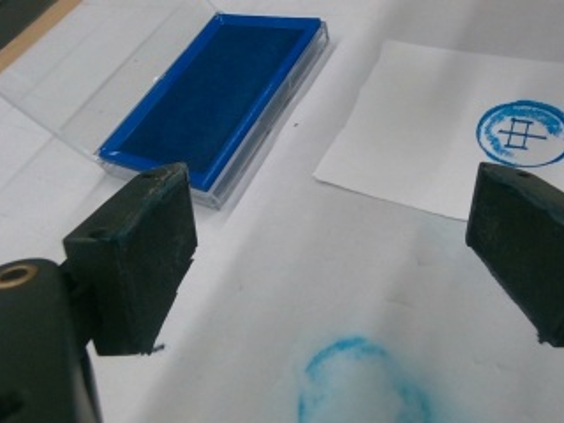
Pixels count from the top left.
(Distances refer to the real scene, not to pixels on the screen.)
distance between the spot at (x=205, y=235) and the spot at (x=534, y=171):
15.4 centimeters.
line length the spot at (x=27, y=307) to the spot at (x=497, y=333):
13.7 centimeters.
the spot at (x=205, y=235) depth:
19.3 centimeters.
